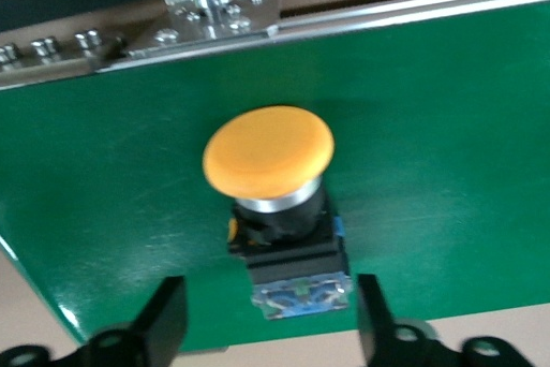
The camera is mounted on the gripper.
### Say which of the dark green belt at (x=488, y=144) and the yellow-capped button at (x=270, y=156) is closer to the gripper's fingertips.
The yellow-capped button

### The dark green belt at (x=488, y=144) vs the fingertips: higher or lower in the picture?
Higher

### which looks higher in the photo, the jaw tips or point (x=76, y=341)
The jaw tips

